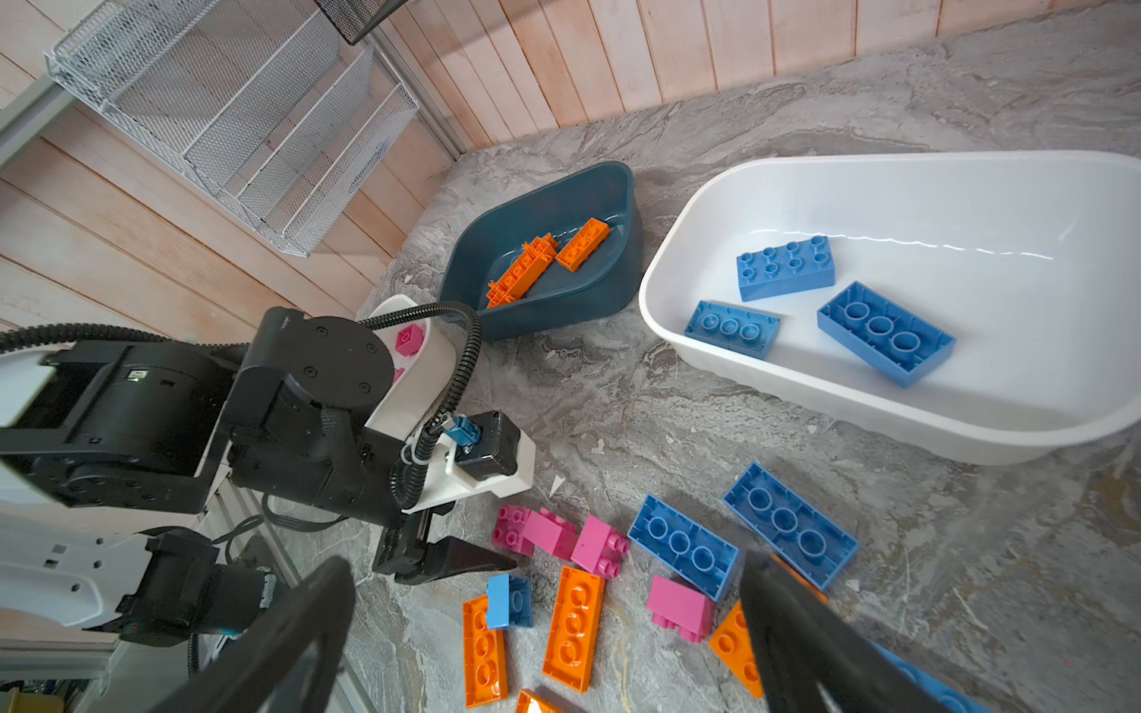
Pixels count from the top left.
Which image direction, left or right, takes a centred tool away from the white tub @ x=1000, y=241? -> left
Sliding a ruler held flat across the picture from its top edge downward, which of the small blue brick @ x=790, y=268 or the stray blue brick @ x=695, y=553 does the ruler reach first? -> the small blue brick
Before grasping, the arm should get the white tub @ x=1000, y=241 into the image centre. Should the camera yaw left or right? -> right
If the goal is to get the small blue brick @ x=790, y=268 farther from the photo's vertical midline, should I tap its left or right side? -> left
